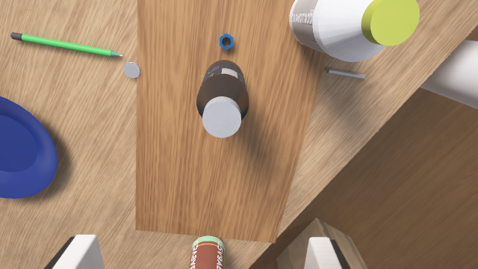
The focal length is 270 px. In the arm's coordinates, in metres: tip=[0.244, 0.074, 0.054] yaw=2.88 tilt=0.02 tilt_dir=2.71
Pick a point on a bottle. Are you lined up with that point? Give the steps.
Bottle: at (223, 97)
Going straight down, the gripper lands at: (216, 136)
Error right in the image: about 0.006 m
Error up in the image: about 0.029 m
Image right, in the arm's axes = (cos(yaw), sin(yaw)) = (cos(2.88), sin(2.88)) = (-0.966, 0.259)
Image up, in the arm's axes = (-sin(yaw), cos(yaw)) = (-0.259, -0.966)
Move = error right * image right + error up * image up = 0.006 * (-0.966, 0.259) + 0.029 * (-0.259, -0.966) = (-0.013, -0.026) m
New position = tip + move = (0.244, 0.074) + (-0.013, -0.026) = (0.231, 0.048) m
Length of the move = sqrt((-0.013)^2 + (-0.026)^2) = 0.029 m
Lined up (within 0.02 m)? 0.029 >= 0.02, so no
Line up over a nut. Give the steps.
Nut: at (226, 46)
Going straight down, the gripper lands at: (216, 136)
Error right in the image: about 0.006 m
Error up in the image: about 0.054 m
Image right, in the arm's axes = (cos(yaw), sin(yaw)) = (cos(2.88), sin(2.88)) = (-0.966, 0.259)
Image up, in the arm's axes = (-sin(yaw), cos(yaw)) = (-0.259, -0.966)
Move = error right * image right + error up * image up = 0.006 * (-0.966, 0.259) + 0.054 * (-0.259, -0.966) = (-0.020, -0.051) m
New position = tip + move = (0.244, 0.074) + (-0.020, -0.051) = (0.224, 0.023) m
Length of the move = sqrt((-0.020)^2 + (-0.051)^2) = 0.055 m
Lined up before moving (within 0.02 m)? 0.055 >= 0.02, so no
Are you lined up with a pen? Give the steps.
Pen: at (63, 45)
Going straight down, the gripper lands at: (216, 136)
Error right in the image: about -0.179 m
Error up in the image: about 0.051 m
Image right, in the arm's axes = (cos(yaw), sin(yaw)) = (cos(2.88), sin(2.88)) = (-0.966, 0.259)
Image up, in the arm's axes = (-sin(yaw), cos(yaw)) = (-0.259, -0.966)
Move = error right * image right + error up * image up = -0.179 * (-0.966, 0.259) + 0.051 * (-0.259, -0.966) = (0.160, -0.096) m
New position = tip + move = (0.244, 0.074) + (0.160, -0.096) = (0.404, -0.022) m
Length of the move = sqrt(0.160^2 + (-0.096)^2) = 0.187 m
Lined up (within 0.02 m)? 0.187 >= 0.02, so no
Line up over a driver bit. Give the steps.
Driver bit: at (346, 74)
Going straight down, the gripper lands at: (216, 136)
Error right in the image: about 0.155 m
Error up in the image: about 0.024 m
Image right, in the arm's axes = (cos(yaw), sin(yaw)) = (cos(2.88), sin(2.88)) = (-0.966, 0.259)
Image up, in the arm's axes = (-sin(yaw), cos(yaw)) = (-0.259, -0.966)
Move = error right * image right + error up * image up = 0.155 * (-0.966, 0.259) + 0.024 * (-0.259, -0.966) = (-0.156, 0.017) m
New position = tip + move = (0.244, 0.074) + (-0.156, 0.017) = (0.088, 0.091) m
Length of the move = sqrt((-0.156)^2 + 0.017^2) = 0.157 m
Lined up before moving (within 0.02 m)? 0.157 >= 0.02, so no
